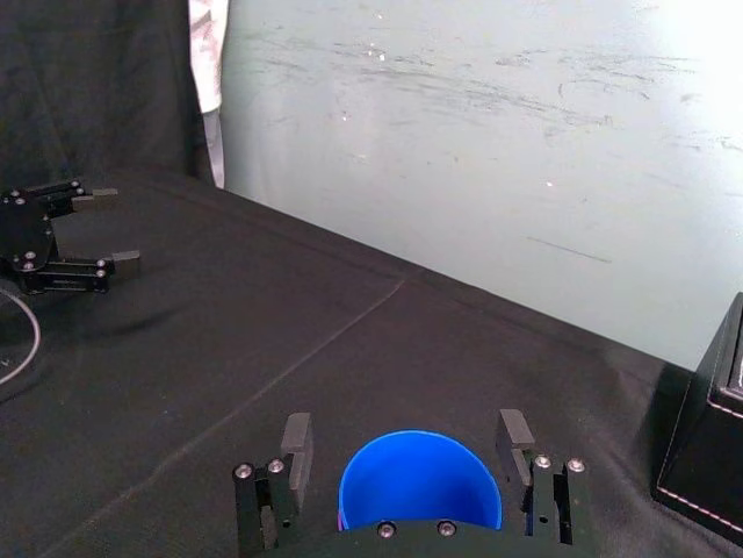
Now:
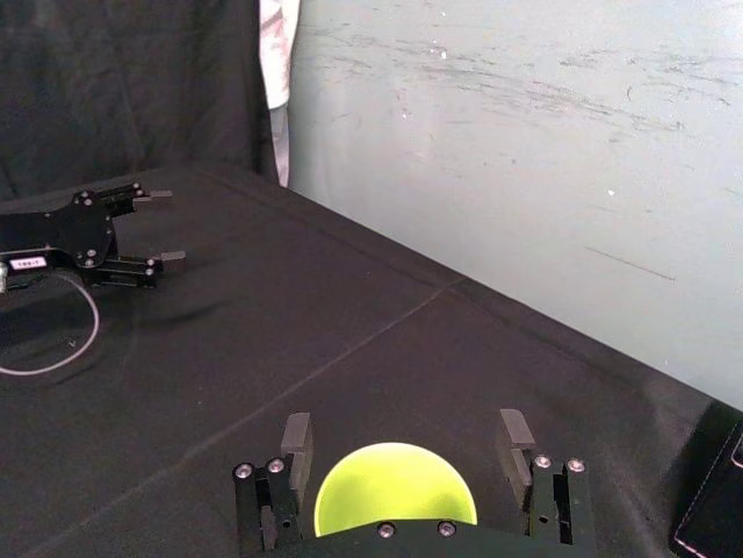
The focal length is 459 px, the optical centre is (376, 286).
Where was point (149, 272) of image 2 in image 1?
[100, 274]
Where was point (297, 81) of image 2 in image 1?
[229, 86]
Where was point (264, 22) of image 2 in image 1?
[193, 24]
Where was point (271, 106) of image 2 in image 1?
[203, 110]
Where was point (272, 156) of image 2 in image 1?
[207, 162]
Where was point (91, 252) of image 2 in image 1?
[29, 255]
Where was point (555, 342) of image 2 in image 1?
[519, 322]
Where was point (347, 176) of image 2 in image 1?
[287, 181]
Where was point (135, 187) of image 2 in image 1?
[73, 185]
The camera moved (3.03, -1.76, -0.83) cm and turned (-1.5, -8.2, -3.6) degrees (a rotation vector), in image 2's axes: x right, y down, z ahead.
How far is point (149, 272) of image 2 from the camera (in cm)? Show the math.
Same point in image 1: (100, 274)
Lens distortion: small
With the camera's turn undone = (100, 274) rotated by (1.5, 8.2, 3.6) degrees = (184, 249)
Disparity in x = 184 - 149 = 35 px
Pixels from centre = 184 - 376 = -192 px
Depth = (focal length * move right - pixels from centre * move ahead) / disparity = (459 * 3.03 - (-192) * (-0.83)) / 35 = (1390.77 - 159.36) / 35 = 1231.41 / 35 = 35.2 cm
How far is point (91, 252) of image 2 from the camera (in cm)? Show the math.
Same point in image 1: (29, 255)
Lens distortion: small
With the camera's turn undone = (29, 255) rotated by (1.5, 8.2, 3.6) degrees = (125, 228)
Disparity in x = 125 - 91 = 34 px
Pixels from centre = 125 - 376 = -251 px
Depth = (focal length * move right - pixels from centre * move ahead) / disparity = (459 * 3.03 - (-251) * (-0.83)) / 34 = (1390.77 - 208.33) / 34 = 1182.44 / 34 = 34.8 cm
